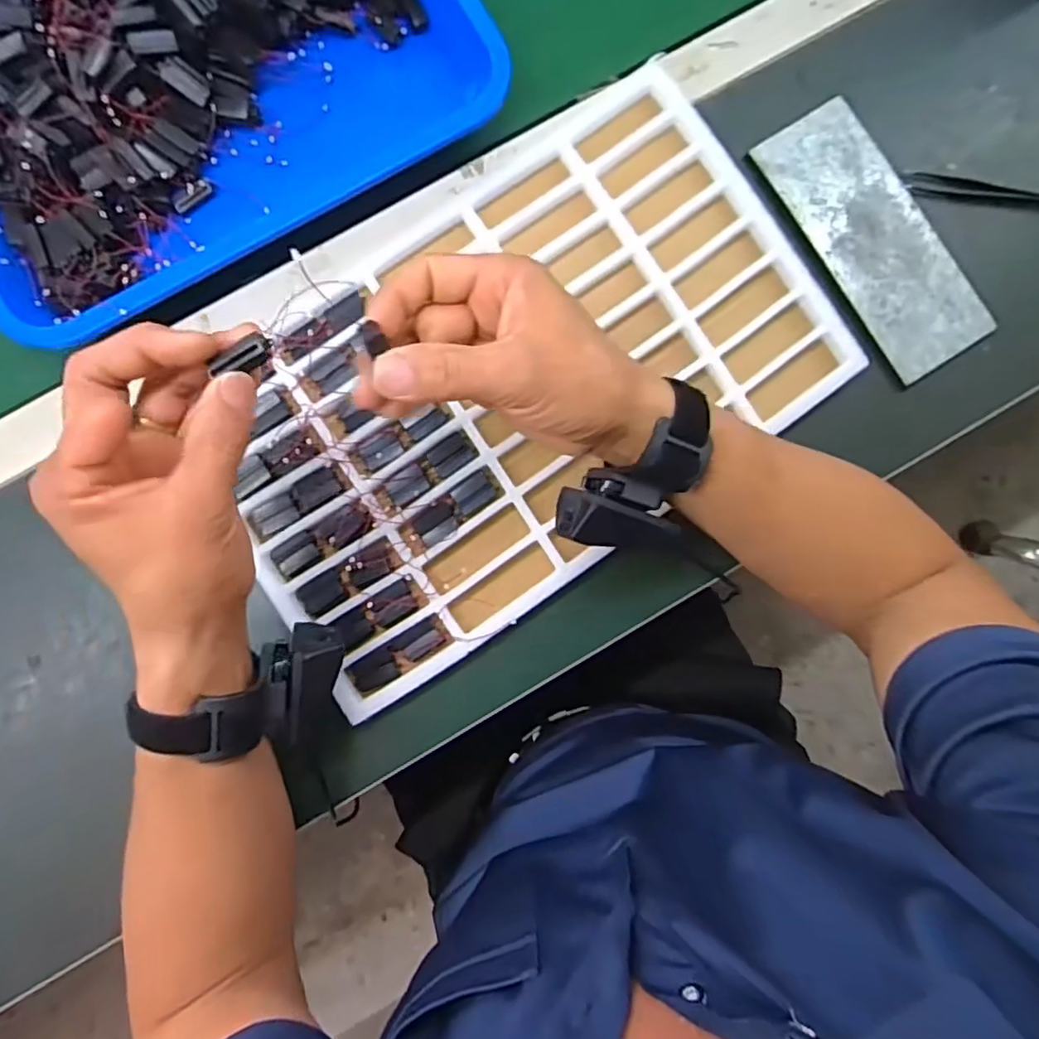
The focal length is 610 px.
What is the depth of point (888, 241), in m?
0.42
